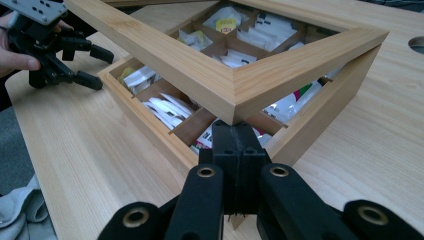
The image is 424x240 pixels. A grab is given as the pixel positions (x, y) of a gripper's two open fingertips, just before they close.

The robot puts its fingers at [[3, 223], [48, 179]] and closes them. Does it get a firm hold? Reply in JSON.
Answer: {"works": false, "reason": "slips"}

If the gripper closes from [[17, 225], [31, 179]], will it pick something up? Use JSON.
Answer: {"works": true}

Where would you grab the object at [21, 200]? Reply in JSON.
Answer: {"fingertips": [[21, 229], [31, 175]]}

